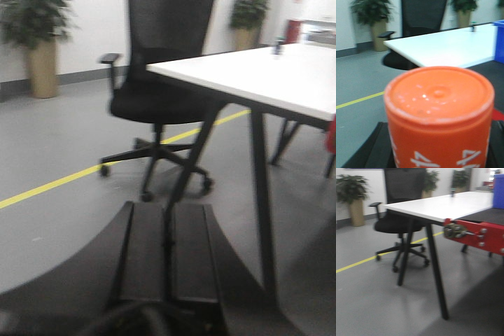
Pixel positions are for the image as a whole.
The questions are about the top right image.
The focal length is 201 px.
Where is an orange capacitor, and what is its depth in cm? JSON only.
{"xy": [438, 123], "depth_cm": 7.0}
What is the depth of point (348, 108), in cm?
216.1
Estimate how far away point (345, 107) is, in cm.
218.5
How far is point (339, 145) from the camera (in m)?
1.680
